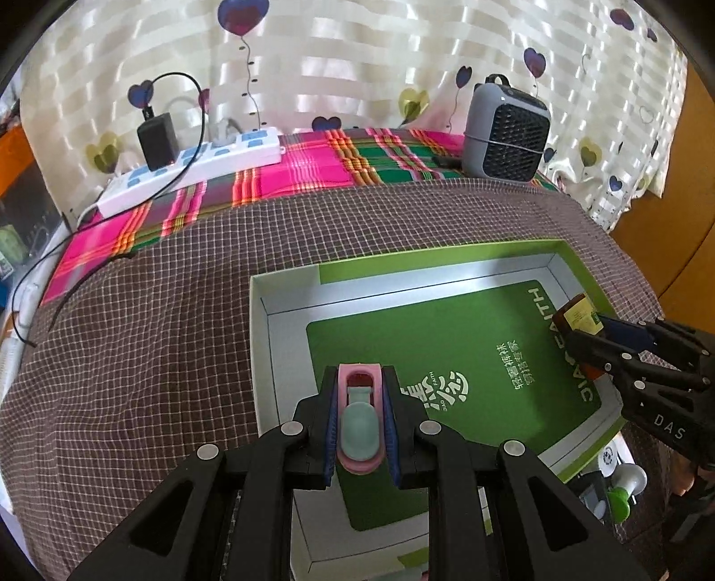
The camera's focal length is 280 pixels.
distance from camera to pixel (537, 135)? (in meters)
The depth is 0.229 meters.

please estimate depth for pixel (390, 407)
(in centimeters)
About 8.8 centimeters from the camera.

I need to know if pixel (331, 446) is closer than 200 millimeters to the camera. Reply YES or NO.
YES.

